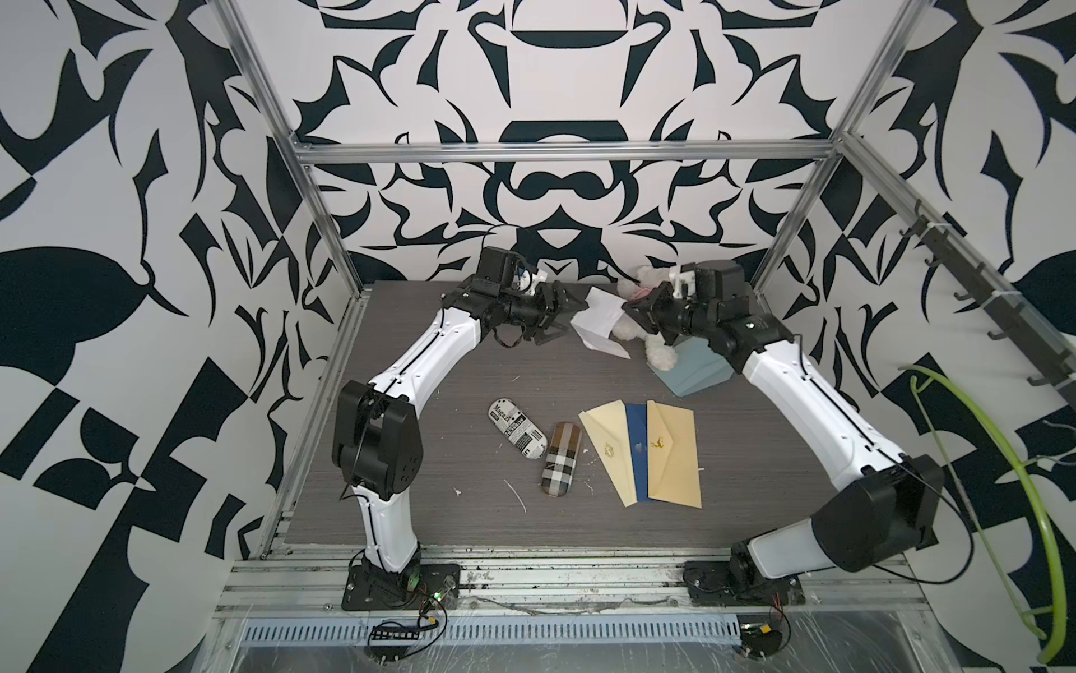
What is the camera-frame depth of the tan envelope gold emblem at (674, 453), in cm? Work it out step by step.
Edges: (674, 406), (674, 500)
Real span ≈ 20.6 cm
Span in pixels = 500 − 406 = 94 px
Focal length ≈ 420 px
Distance = focal length × real span / span in pixels = 420 × 20.6 / 94 = 92.0 cm
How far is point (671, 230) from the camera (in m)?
1.135
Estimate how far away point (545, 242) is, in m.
1.157
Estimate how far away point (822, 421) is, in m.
0.470
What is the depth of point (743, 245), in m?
1.177
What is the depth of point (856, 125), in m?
0.882
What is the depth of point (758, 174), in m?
1.003
